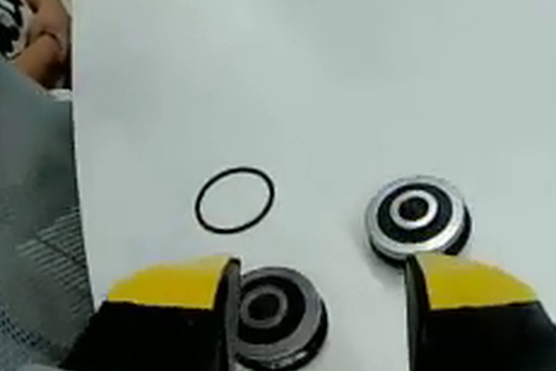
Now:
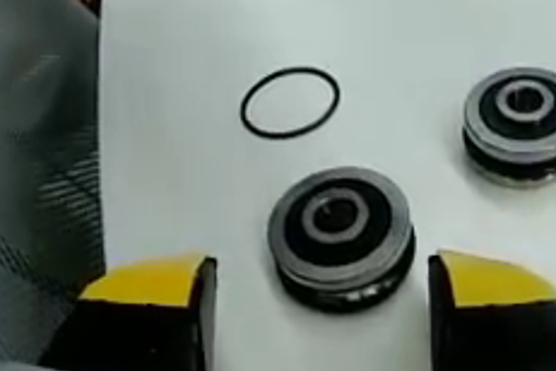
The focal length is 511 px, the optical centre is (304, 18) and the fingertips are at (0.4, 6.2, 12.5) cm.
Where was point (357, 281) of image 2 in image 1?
[282, 353]
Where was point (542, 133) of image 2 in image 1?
[428, 236]
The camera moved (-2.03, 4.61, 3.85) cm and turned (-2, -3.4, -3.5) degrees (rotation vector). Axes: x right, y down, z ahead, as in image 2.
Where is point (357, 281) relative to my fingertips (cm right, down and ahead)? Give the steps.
In image 1: (282, 353)
Lens distortion: too large to triangulate
Depth ≈ 12.3 cm
Right of the camera ≈ 1.4 cm
Down from the camera ≈ 7.0 cm
From the fingertips = (right, down, depth) − fingertips = (1.4, 7.0, 12.3) − (0.4, 6.2, 12.5) = (1.0, 0.8, -0.2) cm
Between the fingers? yes
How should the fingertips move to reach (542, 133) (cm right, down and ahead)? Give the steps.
In image 1: (428, 236)
Lens distortion: too large to triangulate
Depth ≈ 14.4 cm
Right of the camera ≈ 7.4 cm
Down from the camera ≈ 3.6 cm
From the fingertips = (right, down, depth) − fingertips = (7.4, 3.6, 14.4) − (0.4, 6.2, 12.5) = (7.0, -2.6, 1.9) cm
Between the fingers? no
